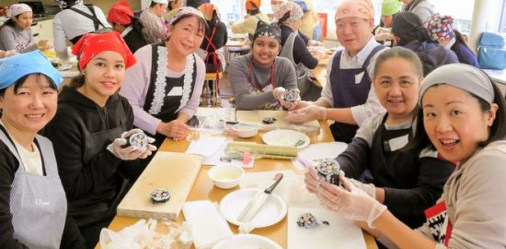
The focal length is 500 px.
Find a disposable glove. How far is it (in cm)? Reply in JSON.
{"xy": [350, 201], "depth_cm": 152.4}
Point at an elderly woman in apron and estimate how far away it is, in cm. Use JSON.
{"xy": [389, 143], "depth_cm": 189.3}
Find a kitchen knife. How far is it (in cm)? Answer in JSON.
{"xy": [258, 201], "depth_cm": 168.2}
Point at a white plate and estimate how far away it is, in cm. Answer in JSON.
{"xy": [263, 214], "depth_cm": 165.0}
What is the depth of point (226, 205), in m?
1.683
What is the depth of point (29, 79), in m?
1.637
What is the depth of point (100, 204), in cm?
205.6
